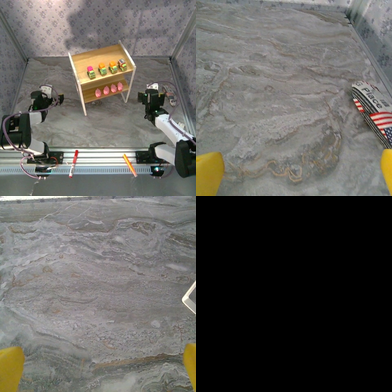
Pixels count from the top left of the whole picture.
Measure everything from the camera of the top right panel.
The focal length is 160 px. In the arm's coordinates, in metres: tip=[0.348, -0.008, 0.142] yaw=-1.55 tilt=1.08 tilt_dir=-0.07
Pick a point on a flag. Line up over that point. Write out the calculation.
Flag: pixel (382, 118)
Going straight down, the gripper lands at: (285, 187)
Error right in the picture ≈ 0.135 m
Error up in the picture ≈ 0.085 m
Picture right, in the arm's axes = (cos(yaw), sin(yaw)) = (cos(-1.55), sin(-1.55)) = (0.021, -1.000)
Picture up, in the arm's axes = (-sin(yaw), cos(yaw)) = (1.000, 0.021)
Move = error right × picture right + error up × picture up = 0.135 × (0.021, -1.000) + 0.085 × (1.000, 0.021) = (0.088, -0.133) m
New position = tip + move = (0.348, -0.008) + (0.088, -0.133) = (0.436, -0.141) m
Length of the move = √(0.088² + (-0.133)²) = 0.159 m
Lined up already (within 0.02 m)? 0.159 ≥ 0.02, so no
